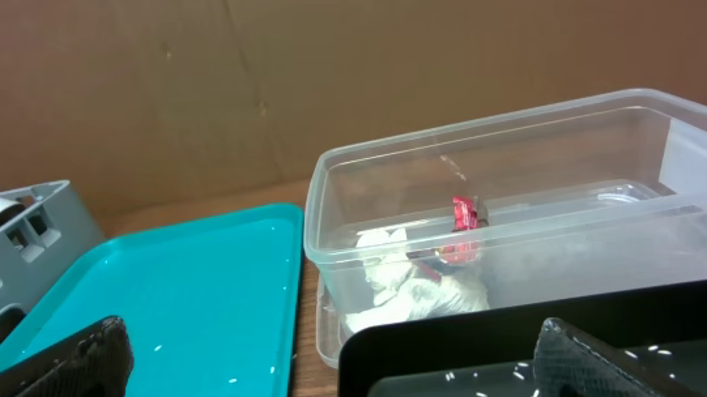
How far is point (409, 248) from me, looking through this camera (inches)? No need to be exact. roughly 11 inches
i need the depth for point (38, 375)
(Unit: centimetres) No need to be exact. roughly 7 centimetres
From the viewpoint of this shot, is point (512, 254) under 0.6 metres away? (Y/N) Y
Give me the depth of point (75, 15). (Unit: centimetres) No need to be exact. roughly 54 centimetres
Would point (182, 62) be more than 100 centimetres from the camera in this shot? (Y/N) N
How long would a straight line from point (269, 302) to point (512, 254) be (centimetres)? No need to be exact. roughly 23 centimetres
